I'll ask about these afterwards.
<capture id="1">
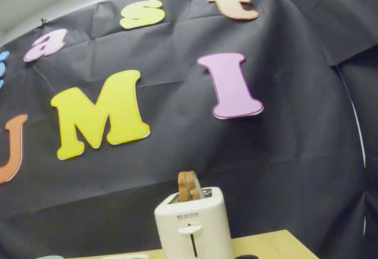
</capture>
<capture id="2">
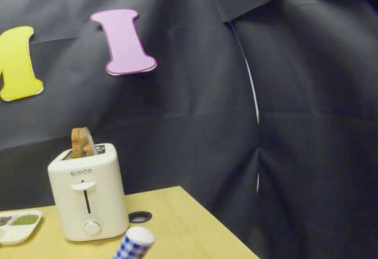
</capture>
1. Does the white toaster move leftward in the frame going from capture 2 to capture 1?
no
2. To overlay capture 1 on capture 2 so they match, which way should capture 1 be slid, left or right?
left
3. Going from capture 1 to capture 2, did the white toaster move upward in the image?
yes
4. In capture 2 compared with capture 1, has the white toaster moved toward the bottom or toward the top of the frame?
toward the top
